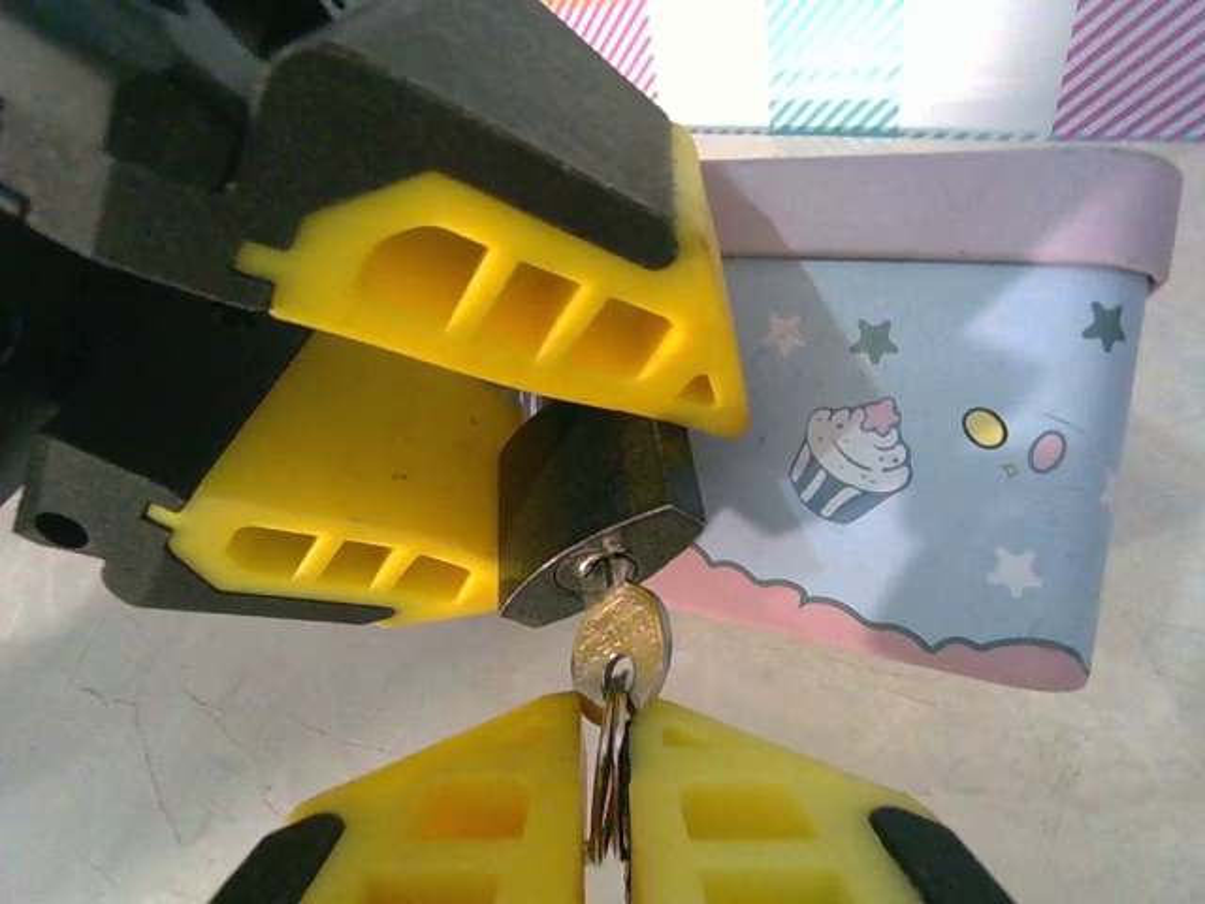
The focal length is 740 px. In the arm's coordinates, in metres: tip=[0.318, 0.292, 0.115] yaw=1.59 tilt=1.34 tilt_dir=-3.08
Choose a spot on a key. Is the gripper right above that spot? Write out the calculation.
Key: at (618, 650)
Where the gripper would land: (605, 733)
Offset right in the image: about 0.004 m
Offset up in the image: about 0.004 m
Image right, in the arm's axes = (cos(yaw), sin(yaw)) = (cos(1.59), sin(1.59)) = (-0.019, 1.000)
Image up, in the arm's axes = (-sin(yaw), cos(yaw)) = (-1.000, -0.019)
Move = offset right * image right + offset up * image up = 0.004 * (-0.019, 1.000) + 0.004 * (-1.000, -0.019) = (-0.004, 0.004) m
Goal = tip + move = (0.318, 0.292) + (-0.004, 0.004) = (0.314, 0.296) m
Length of the move = sqrt((-0.004)^2 + 0.004^2) = 0.006 m
Lined up (within 0.02 m)? 0.006 < 0.02, so yes
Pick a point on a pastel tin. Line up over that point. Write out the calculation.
Pastel tin: at (942, 434)
Where the gripper would land: (605, 733)
Offset right in the image: about 0.051 m
Offset up in the image: about 0.032 m
Image right, in the arm's axes = (cos(yaw), sin(yaw)) = (cos(1.59), sin(1.59)) = (-0.019, 1.000)
Image up, in the arm's axes = (-sin(yaw), cos(yaw)) = (-1.000, -0.019)
Move = offset right * image right + offset up * image up = 0.051 * (-0.019, 1.000) + 0.032 * (-1.000, -0.019) = (-0.033, 0.050) m
Goal = tip + move = (0.318, 0.292) + (-0.033, 0.050) = (0.285, 0.342) m
Length of the move = sqrt((-0.033)^2 + 0.050^2) = 0.060 m
Already lined up (within 0.02 m)? 0.060 >= 0.02, so no
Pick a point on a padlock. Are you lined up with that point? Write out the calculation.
Padlock: at (594, 494)
Where the gripper would land: (605, 733)
Offset right in the image: about 0.003 m
Offset up in the image: about 0.020 m
Image right, in the arm's axes = (cos(yaw), sin(yaw)) = (cos(1.59), sin(1.59)) = (-0.019, 1.000)
Image up, in the arm's axes = (-sin(yaw), cos(yaw)) = (-1.000, -0.019)
Move = offset right * image right + offset up * image up = 0.003 * (-0.019, 1.000) + 0.020 * (-1.000, -0.019) = (-0.020, 0.003) m
Goal = tip + move = (0.318, 0.292) + (-0.020, 0.003) = (0.298, 0.295) m
Length of the move = sqrt((-0.020)^2 + 0.003^2) = 0.02022 m
Lined up (within 0.02 m)? 0.02022 >= 0.02, so no
